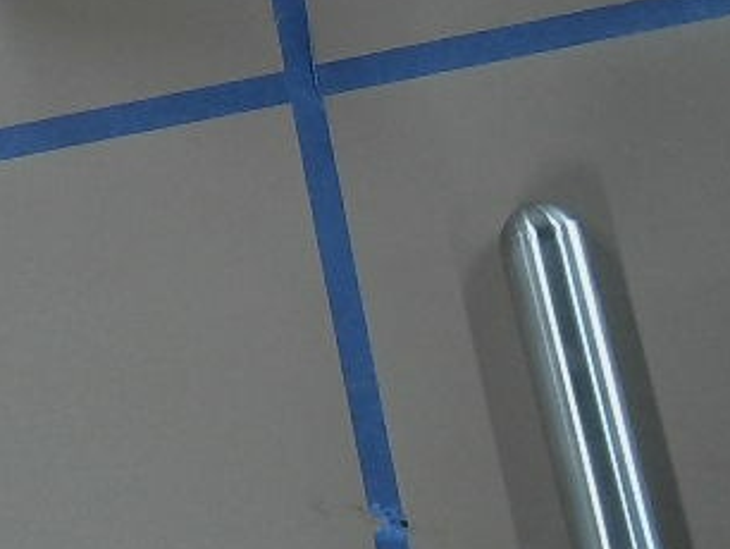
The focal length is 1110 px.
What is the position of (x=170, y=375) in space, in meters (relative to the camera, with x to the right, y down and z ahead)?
(-0.060, 0.031, 0.337)

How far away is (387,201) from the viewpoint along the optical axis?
34.1cm

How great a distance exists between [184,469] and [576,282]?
0.426 feet

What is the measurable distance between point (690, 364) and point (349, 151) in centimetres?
12.1

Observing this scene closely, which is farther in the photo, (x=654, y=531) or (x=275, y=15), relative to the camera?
(x=275, y=15)

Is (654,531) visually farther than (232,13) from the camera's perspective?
No

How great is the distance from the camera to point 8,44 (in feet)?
1.123

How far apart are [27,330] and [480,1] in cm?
17.1

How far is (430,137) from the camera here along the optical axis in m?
0.342

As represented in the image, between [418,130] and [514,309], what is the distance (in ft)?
0.202

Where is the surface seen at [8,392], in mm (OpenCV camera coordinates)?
(-110, 36, 336)

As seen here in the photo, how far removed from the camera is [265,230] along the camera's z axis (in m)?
0.340

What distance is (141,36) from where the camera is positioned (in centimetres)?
34.3

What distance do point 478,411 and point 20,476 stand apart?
0.466 feet

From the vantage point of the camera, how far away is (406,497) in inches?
13.21

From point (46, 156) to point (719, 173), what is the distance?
8.05 inches

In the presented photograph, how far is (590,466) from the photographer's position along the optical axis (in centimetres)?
32.1

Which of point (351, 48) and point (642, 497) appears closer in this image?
point (642, 497)

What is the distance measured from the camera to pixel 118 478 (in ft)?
1.098

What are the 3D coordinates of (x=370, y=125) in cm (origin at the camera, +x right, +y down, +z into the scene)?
(0.2, -4.5, 34.2)

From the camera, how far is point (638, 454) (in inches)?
12.78
